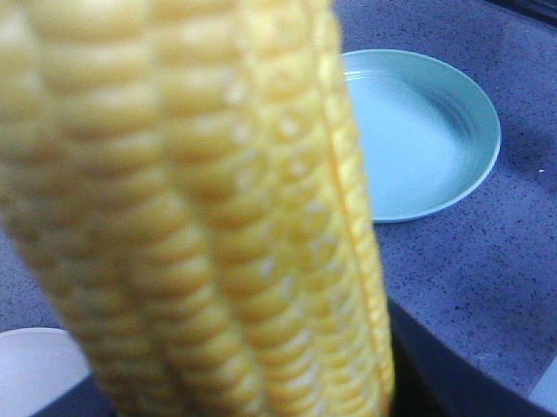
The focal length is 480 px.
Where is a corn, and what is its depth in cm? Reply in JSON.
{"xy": [170, 160], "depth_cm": 5.2}
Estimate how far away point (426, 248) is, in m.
0.35
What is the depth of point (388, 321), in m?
0.09
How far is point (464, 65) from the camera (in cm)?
46.3
